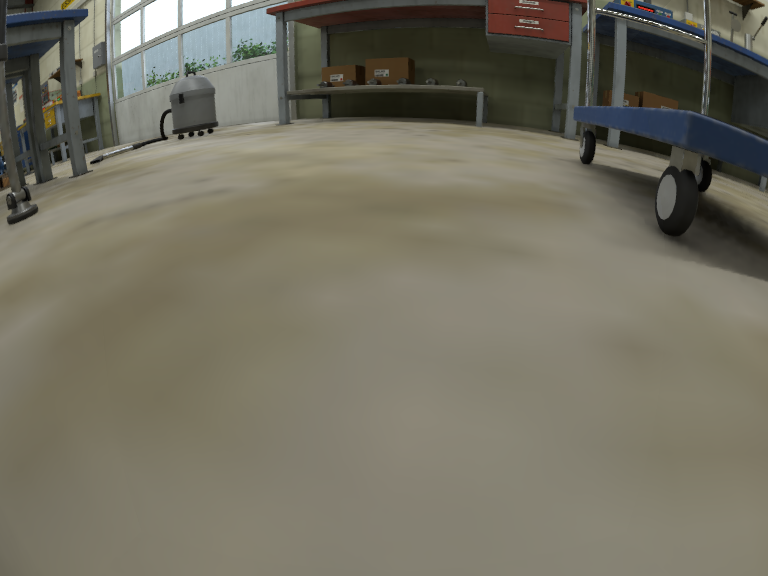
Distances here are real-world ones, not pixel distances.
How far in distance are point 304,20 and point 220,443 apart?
3.052 meters

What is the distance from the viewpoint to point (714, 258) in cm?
31.6

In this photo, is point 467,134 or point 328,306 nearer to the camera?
point 328,306

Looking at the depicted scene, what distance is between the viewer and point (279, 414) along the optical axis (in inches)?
5.96

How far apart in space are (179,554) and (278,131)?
192.3cm

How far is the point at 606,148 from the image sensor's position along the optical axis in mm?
1572

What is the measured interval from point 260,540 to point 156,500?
0.048 meters

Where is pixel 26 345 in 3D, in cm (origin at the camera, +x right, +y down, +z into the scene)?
(-27.5, 4.4, 17.6)

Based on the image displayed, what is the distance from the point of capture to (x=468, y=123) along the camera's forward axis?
89.62 inches

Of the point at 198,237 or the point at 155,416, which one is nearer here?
the point at 155,416

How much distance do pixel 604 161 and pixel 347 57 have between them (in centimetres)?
250.6

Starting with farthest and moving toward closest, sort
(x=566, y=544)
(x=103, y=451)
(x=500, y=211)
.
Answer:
1. (x=500, y=211)
2. (x=103, y=451)
3. (x=566, y=544)

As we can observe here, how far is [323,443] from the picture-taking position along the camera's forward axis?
13.8 centimetres

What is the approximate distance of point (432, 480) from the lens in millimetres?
123

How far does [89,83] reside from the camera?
3.609m

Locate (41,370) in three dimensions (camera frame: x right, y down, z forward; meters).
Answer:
(-0.228, 0.055, 0.157)

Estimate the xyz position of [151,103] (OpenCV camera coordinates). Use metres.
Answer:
(-2.966, -2.353, 3.485)

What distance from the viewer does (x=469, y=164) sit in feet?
2.335

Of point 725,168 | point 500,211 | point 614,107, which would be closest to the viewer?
point 500,211

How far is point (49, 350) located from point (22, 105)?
10.171 metres

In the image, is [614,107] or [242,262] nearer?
[242,262]

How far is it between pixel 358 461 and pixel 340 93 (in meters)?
3.155

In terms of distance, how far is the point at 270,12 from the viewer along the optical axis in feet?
6.193
